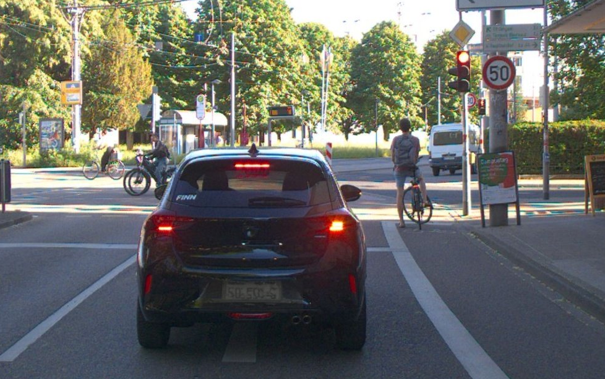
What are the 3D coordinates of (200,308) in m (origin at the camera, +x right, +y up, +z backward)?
(-0.71, -0.78, -6.91)

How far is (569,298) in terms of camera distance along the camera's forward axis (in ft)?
32.4

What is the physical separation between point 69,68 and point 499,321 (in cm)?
5667

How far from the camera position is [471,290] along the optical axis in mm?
10361

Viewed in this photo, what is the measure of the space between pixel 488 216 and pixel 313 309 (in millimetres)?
13636

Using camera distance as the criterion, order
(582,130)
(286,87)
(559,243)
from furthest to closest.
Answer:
(286,87) > (582,130) > (559,243)

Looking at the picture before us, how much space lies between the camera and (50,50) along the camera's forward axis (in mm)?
58524

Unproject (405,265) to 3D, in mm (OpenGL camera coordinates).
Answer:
(1266, -892, -12326)

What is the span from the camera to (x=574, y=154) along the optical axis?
36.9 meters

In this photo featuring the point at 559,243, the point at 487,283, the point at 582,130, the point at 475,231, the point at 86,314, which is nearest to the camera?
the point at 86,314

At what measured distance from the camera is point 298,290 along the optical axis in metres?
6.89

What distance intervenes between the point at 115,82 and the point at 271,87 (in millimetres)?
18051

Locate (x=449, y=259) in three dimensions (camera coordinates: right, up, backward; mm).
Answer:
(1897, -864, -12969)

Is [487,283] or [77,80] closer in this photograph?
[487,283]

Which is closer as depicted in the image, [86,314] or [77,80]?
[86,314]

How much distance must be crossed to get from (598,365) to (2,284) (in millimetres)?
6193

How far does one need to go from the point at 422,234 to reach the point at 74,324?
9.09 meters

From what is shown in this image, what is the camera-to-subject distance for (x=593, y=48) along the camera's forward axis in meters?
40.5

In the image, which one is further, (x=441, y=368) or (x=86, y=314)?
(x=86, y=314)

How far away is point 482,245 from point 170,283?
337 inches

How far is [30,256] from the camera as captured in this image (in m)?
12.9

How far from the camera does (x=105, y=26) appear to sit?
207 ft

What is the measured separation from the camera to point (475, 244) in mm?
14913
